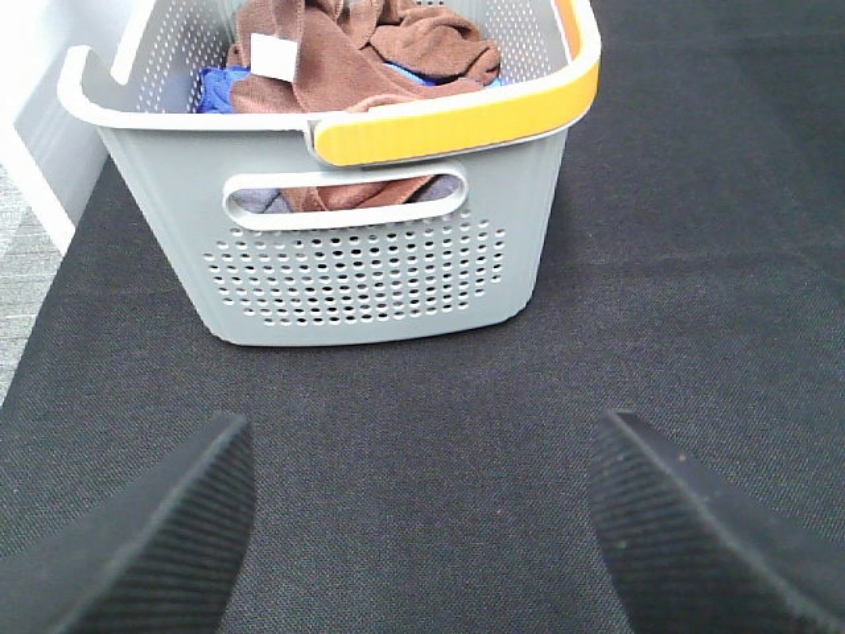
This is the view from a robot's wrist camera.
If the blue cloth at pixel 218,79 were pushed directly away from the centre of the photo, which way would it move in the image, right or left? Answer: Left
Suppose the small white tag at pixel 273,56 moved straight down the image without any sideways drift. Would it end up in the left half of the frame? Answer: Yes
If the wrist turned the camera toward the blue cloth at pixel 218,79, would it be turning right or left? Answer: Left
